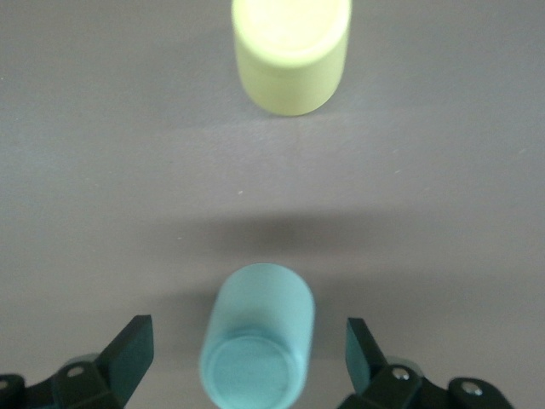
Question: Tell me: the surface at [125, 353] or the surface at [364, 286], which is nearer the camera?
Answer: surface at [125, 353]

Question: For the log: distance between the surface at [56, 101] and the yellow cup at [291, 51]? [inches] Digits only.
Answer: 7.6

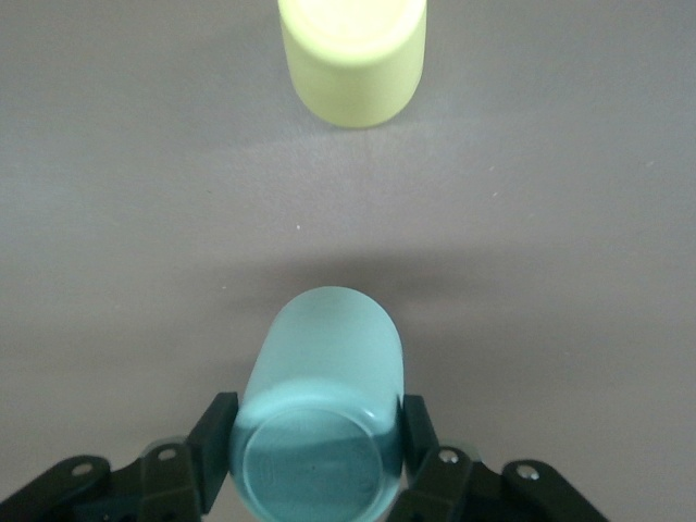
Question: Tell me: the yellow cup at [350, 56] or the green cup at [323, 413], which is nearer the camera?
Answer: green cup

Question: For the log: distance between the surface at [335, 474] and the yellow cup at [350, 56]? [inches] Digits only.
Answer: 5.8

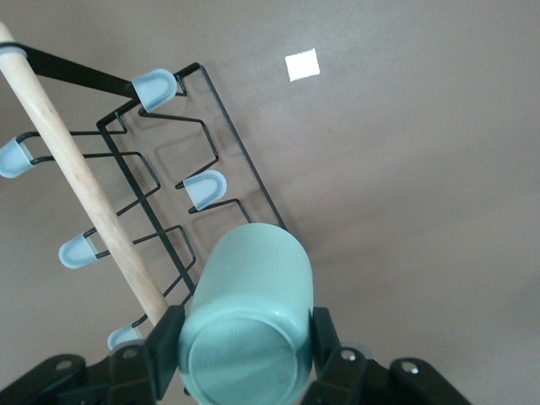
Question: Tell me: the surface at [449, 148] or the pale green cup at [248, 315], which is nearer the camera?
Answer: pale green cup at [248, 315]

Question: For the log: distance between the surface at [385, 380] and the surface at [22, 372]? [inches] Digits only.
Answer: 20.9

